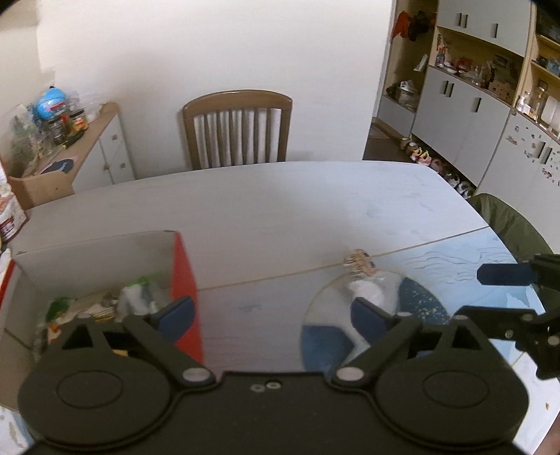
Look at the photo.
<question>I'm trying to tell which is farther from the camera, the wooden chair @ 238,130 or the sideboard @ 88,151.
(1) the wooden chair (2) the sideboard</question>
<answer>1</answer>
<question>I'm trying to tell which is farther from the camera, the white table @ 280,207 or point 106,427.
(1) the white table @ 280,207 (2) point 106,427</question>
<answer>1</answer>
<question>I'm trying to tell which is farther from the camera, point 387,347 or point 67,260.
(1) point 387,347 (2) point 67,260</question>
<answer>2</answer>
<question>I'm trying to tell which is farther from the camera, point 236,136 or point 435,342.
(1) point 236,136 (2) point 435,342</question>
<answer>1</answer>
